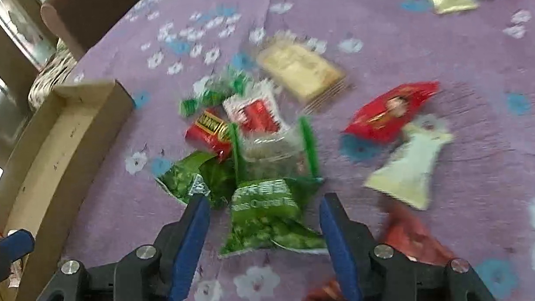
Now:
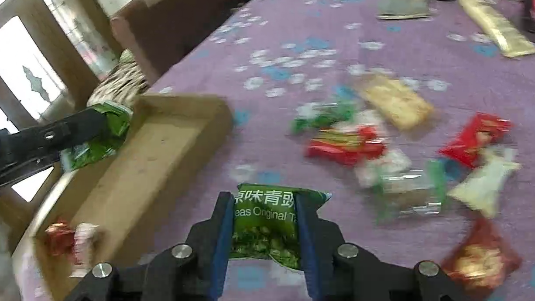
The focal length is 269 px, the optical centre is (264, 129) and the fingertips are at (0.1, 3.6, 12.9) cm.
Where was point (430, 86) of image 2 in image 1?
[342, 48]
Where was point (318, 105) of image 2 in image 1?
[212, 79]
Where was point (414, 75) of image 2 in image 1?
[325, 37]
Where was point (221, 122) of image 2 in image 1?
[116, 108]
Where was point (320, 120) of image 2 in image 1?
[211, 96]
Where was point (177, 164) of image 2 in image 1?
[72, 158]
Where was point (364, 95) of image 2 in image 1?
[262, 63]
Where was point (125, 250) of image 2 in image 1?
[37, 256]
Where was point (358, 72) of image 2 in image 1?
[260, 38]
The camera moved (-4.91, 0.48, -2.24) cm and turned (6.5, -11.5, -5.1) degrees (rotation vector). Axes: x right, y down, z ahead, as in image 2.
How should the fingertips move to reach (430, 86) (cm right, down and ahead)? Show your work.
Match in image 1: (342, 48)
Lens distortion: too large to triangulate
Depth ≈ 22.2 cm
Right of the camera ≈ 16.1 cm
Down from the camera ≈ -4.1 cm
From the fingertips = (right, down, depth) - fingertips = (16.1, -4.1, 22.2) - (0.1, 3.6, 12.9) = (16.0, -7.7, 9.3) cm
Would the fingertips close on that exact spot? no
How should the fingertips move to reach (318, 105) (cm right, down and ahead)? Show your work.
Match in image 1: (212, 79)
Lens distortion: small
Corrected for the turn = (212, 79) rotated by (-6.5, 11.5, 5.1) degrees = (270, 109)
Disparity in x = 270 - 318 = -48 px
Pixels from centre = 270 - 264 = 6 px
Depth = (focal length · move right - pixels from centre · move ahead) / disparity = (269 · (-4.91) - 6 · (-2.24)) / (-48) = (-1320.79 - (-13.44)) / (-48) = -1307.35 / (-48) = 27.2 cm
Right of the camera = (x - centre x) · depth / focal length = (318 - 264) · 27.2 / 269 = 5.5 cm
Down from the camera = (y - centre y) · depth / focal length = (105 - 129) · 27.2 / 269 = -2.4 cm
From the fingertips = (right, down, depth) - fingertips = (5.5, -2.4, 27.2) - (0.1, 3.6, 12.9) = (5.4, -6.0, 14.3) cm
Would the fingertips close on that exact spot? no
